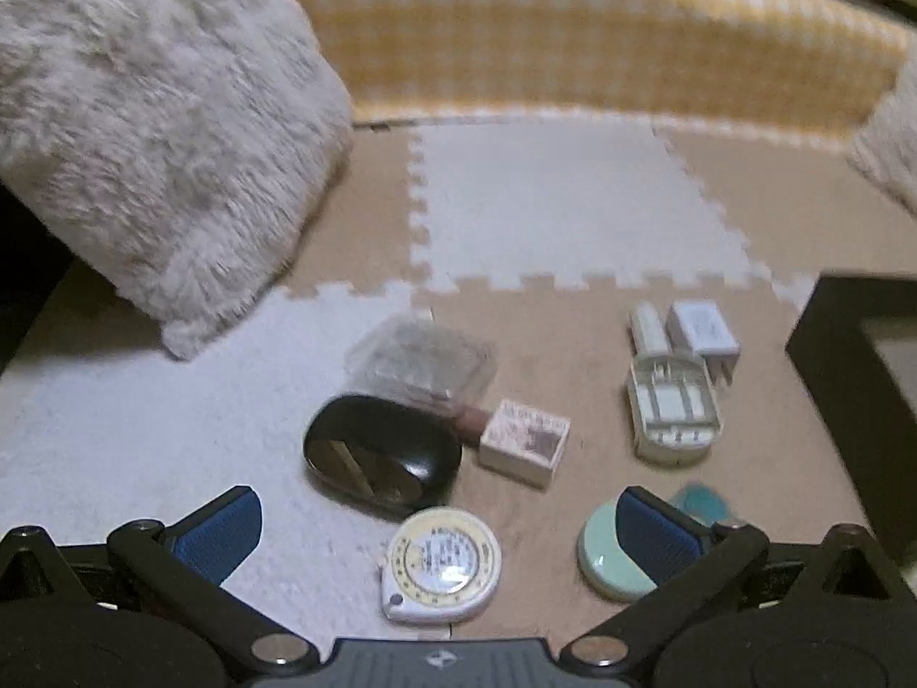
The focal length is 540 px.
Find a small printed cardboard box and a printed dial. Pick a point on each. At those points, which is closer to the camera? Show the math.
Small printed cardboard box: pixel (525, 442), depth ≈ 26.5 cm
Printed dial: pixel (443, 565), depth ≈ 22.7 cm
Depths: 22.7 < 26.5
Answer: printed dial
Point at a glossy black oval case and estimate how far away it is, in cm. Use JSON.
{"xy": [380, 457], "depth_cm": 25.0}
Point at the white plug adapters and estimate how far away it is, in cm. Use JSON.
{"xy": [677, 388], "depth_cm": 28.7}
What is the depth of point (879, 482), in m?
0.218
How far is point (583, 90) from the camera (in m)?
0.547
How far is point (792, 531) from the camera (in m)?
0.241
